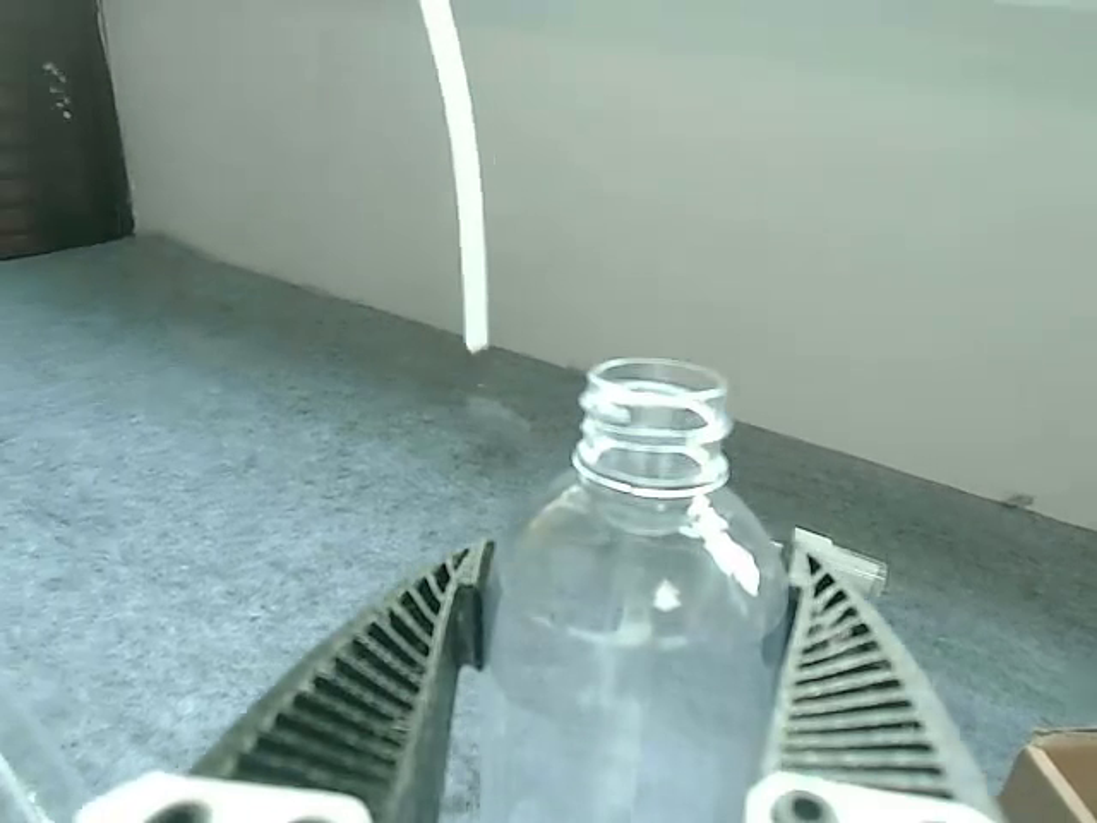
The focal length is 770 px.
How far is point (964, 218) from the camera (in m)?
0.390
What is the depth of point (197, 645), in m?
0.282
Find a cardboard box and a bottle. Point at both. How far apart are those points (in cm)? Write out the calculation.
Cardboard box: pixel (1049, 787), depth ≈ 21.4 cm
Bottle: pixel (638, 592), depth ≈ 10.2 cm
Gap across the image ≈ 14.8 cm
Depth gap = 21.4 − 10.2 = 11.2 cm
Straight-line distance = √(gap across the image² + depth gap²) = √(14.8² + 11.2²) = 18.6 cm
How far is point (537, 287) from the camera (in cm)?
52.8
